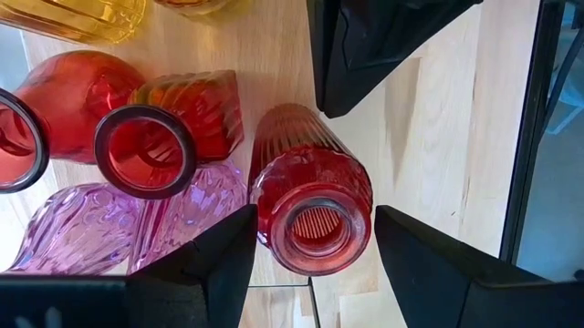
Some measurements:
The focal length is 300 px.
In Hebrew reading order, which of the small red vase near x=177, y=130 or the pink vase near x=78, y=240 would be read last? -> the pink vase
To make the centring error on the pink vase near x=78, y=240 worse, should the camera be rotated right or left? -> right
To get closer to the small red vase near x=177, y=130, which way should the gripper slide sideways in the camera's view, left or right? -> left
